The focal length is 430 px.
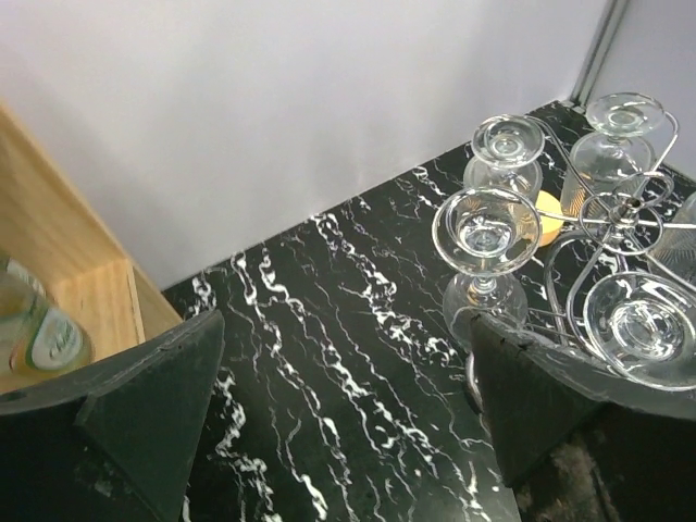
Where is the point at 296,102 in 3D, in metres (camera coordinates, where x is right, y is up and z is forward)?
(-0.074, 0.226, 0.589)

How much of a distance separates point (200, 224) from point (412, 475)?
0.461 metres

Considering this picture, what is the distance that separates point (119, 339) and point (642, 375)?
420 millimetres

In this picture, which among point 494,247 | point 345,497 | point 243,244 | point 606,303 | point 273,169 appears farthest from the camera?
point 243,244

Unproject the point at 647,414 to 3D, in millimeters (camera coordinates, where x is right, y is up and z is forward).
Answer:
(43, -22, 61)

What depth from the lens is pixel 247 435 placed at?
55.4cm

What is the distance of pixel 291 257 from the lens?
72.3cm

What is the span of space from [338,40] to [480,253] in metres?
0.411

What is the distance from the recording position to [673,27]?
0.736 metres

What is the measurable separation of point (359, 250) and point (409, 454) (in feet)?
1.079

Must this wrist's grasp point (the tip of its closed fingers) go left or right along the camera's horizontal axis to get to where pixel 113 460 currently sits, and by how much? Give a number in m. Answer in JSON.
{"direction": "left", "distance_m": 0.044}

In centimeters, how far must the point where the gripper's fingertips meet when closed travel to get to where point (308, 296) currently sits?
52.9

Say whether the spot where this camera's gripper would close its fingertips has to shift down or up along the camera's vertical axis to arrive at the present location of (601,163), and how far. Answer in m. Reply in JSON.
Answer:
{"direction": "up", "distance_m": 0.111}

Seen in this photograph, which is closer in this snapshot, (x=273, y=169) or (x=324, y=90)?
(x=324, y=90)

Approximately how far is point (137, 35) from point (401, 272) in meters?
0.467

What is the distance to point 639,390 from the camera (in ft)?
0.262

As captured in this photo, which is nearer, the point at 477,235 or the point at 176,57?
the point at 477,235

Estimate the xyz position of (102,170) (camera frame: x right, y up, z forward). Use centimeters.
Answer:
(-29.9, 11.5, 51.0)

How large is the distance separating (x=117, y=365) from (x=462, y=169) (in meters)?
0.799

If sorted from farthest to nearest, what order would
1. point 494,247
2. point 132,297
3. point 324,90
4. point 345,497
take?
point 324,90 > point 345,497 > point 132,297 > point 494,247

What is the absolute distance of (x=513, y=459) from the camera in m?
0.109

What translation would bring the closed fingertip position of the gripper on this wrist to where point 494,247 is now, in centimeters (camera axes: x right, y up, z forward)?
(10.0, 3.1, 13.7)

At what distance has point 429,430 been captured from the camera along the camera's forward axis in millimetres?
539

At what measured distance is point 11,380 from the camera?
1.089ft

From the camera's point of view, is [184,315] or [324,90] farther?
[184,315]

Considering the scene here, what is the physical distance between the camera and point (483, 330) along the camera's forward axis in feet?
0.443

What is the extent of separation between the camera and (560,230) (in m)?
0.706
